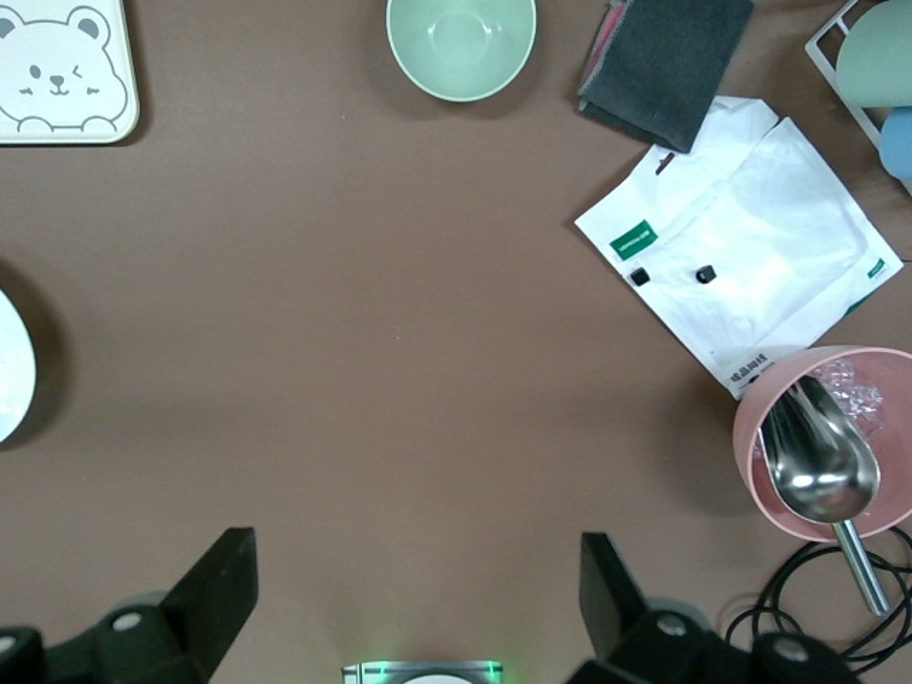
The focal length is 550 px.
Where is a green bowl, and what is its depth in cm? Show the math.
Position in the image: (460, 50)
Endpoints: (394, 51), (529, 51)
Apparent span = 529 - 394 = 135 px
Actual span: about 11.2 cm
Distance = focal length * actual span / apparent span = 550 * 11.2 / 135 = 45.6 cm
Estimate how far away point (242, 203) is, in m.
0.520
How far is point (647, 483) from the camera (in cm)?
61.3
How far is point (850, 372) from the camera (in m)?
0.554
